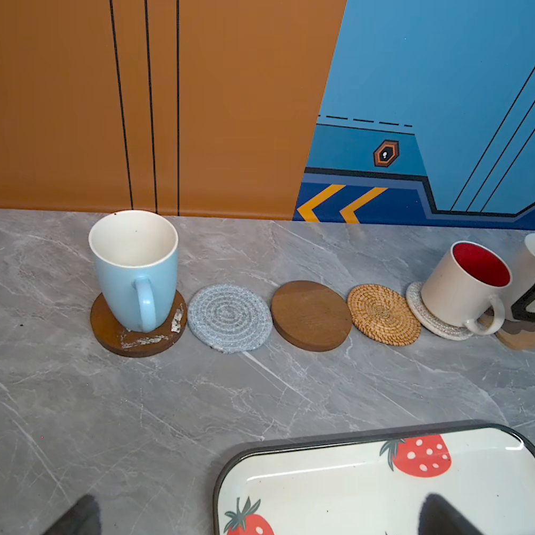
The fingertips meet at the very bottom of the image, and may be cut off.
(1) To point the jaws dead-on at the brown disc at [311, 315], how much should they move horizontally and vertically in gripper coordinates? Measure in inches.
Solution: Right 2.8 in and down 5.0 in.
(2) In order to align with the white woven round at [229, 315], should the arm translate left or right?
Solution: Left.
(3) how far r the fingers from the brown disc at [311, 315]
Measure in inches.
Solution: ~15.1 in.
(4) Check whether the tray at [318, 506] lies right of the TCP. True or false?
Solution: True.
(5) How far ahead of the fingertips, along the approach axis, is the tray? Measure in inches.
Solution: ~6.2 in.
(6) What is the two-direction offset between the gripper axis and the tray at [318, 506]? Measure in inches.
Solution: Right 2.2 in and down 8.2 in.
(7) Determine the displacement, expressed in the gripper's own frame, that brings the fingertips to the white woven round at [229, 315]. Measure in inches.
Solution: Left 1.4 in, down 4.6 in and forward 13.4 in.
